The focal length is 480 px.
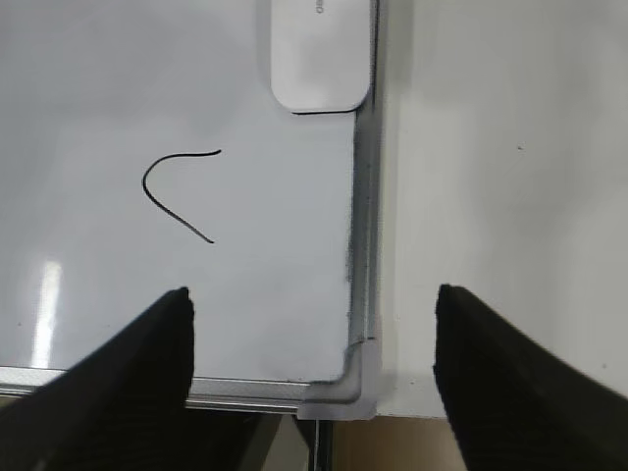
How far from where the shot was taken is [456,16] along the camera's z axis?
32.5cm

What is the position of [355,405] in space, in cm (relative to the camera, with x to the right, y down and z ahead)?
(2.3, 11.2, 28.7)

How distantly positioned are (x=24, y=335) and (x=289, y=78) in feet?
0.776

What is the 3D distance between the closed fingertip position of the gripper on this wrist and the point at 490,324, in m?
0.044

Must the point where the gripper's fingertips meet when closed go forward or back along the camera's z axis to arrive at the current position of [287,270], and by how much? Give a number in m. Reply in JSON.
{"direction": "forward", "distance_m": 0.186}

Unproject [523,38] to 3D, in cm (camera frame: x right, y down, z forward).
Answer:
(13.7, -11.8, 32.1)

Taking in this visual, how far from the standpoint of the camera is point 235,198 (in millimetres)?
316

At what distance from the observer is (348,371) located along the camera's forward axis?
29.3 centimetres

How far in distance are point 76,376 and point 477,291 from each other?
265mm

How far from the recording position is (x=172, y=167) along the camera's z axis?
321mm

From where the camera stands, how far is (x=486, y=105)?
12.50 inches

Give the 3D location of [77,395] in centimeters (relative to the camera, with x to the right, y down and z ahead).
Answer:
(-3.7, 2.7, 7.5)

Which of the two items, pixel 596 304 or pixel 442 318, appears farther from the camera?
pixel 596 304

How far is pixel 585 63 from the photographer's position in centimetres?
31.6

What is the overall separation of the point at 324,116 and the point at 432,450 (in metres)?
0.222

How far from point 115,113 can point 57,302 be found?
131 mm

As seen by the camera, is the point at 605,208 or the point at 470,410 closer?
the point at 470,410

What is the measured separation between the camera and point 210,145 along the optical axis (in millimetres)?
321

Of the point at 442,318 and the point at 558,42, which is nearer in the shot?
the point at 442,318

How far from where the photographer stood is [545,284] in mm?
302

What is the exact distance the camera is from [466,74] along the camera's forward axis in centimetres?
32.1

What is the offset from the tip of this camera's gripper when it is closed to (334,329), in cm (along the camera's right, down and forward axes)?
(1.2, 4.4, 18.0)

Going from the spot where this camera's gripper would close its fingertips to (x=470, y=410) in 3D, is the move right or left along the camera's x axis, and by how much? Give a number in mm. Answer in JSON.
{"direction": "right", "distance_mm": 32}

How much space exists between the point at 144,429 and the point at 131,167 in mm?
260

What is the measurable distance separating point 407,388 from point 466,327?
0.220 metres
